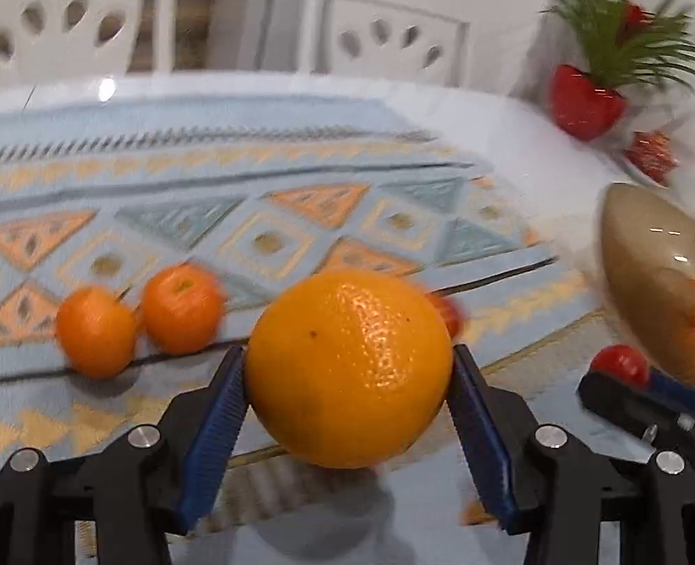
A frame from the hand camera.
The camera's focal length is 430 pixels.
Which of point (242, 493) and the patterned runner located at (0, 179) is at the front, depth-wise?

point (242, 493)

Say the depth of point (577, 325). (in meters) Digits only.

0.285

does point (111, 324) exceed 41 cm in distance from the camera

No

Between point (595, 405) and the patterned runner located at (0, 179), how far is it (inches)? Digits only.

14.9

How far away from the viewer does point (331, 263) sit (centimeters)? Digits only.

26.9

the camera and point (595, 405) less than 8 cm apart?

No

